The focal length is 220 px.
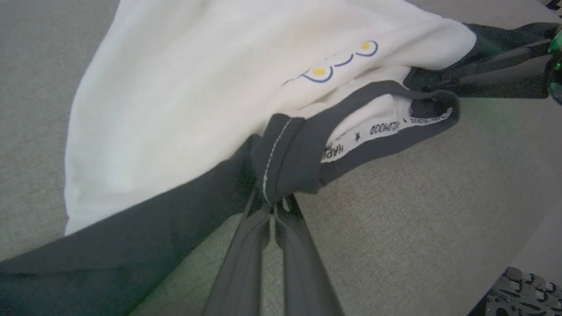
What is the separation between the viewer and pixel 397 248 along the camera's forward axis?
14.5 cm

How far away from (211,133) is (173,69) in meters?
0.054

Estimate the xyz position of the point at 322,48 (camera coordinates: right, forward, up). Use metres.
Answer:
(0.032, 0.159, 0.078)

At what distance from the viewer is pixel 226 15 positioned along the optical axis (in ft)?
0.511

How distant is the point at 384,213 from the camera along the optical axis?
0.151m

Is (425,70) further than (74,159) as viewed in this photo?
Yes

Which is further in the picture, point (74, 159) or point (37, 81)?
point (37, 81)

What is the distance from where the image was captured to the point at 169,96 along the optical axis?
0.465 ft

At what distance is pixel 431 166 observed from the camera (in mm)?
170

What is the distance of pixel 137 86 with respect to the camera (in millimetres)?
143

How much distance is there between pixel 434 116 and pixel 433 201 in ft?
0.221

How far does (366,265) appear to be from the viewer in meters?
0.138

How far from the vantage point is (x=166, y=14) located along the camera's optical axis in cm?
14.6

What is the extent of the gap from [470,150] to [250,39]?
0.205 metres

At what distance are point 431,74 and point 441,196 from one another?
9.6 cm

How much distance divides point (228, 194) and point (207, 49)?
0.329 feet

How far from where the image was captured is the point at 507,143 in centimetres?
19.6

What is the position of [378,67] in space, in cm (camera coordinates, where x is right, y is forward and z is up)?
(7.2, 15.6, 6.3)

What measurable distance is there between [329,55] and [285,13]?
0.043m

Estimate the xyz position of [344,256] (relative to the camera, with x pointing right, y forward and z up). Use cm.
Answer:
(4.1, 13.7, -6.6)
